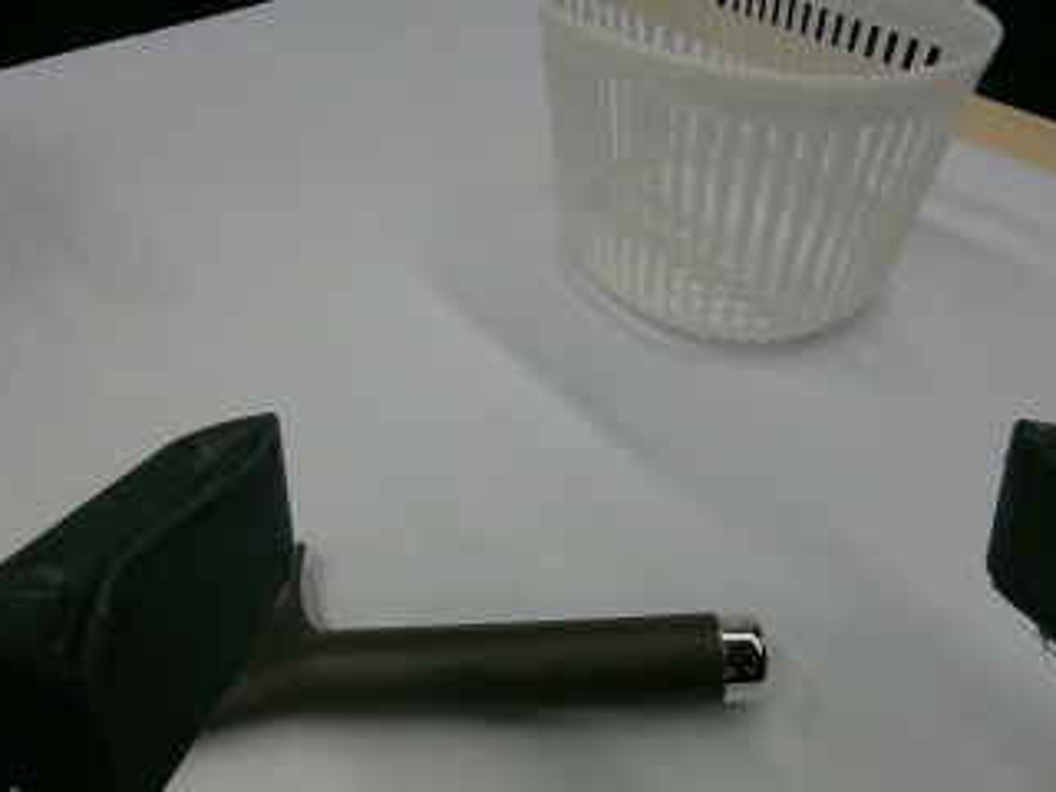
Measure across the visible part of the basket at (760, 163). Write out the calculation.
Physical size ~ 11.7 cm
Edge pixels: (556, 173), (932, 173)
Apparent size = 932 - 556 = 376 px
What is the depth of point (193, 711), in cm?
6.3
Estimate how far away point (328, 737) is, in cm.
16.0
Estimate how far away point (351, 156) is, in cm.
34.1
